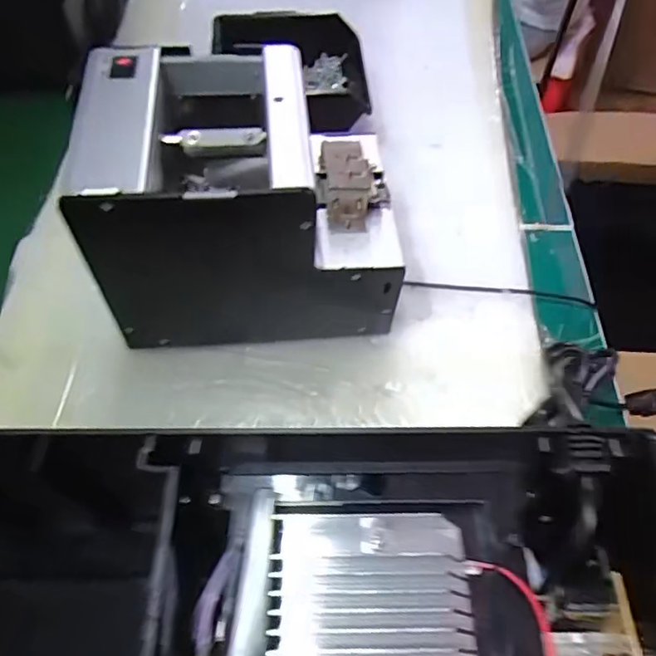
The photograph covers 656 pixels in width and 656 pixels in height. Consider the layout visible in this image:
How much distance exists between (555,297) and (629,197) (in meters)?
0.70

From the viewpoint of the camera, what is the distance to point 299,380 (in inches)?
14.57

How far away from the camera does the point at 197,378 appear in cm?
36.8

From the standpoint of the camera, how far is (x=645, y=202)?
0.97 meters

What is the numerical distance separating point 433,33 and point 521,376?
42.1cm

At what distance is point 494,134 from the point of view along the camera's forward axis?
0.52 m

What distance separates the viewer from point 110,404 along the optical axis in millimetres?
360

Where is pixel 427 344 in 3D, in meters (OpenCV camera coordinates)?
(0.069, 0.011, 0.384)

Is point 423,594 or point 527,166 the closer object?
point 423,594

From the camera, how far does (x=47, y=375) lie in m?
0.37

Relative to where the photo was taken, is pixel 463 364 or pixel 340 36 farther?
pixel 340 36

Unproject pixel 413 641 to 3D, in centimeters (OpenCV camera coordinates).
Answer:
(3.2, 11.8, 20.7)

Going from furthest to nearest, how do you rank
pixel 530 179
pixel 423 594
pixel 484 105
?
pixel 484 105 > pixel 530 179 > pixel 423 594

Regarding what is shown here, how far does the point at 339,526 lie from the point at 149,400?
0.18 metres

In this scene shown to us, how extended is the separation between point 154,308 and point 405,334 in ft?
0.56

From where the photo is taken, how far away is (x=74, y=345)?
0.37 m

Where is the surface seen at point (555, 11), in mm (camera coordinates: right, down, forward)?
(415, -578, 1002)

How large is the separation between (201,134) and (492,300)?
0.761ft

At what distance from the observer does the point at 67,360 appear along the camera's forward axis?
0.37 m

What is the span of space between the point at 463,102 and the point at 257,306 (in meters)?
0.32

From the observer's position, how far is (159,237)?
0.28 metres

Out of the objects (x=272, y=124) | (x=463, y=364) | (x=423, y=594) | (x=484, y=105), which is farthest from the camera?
(x=484, y=105)

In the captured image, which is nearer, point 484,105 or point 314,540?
point 314,540
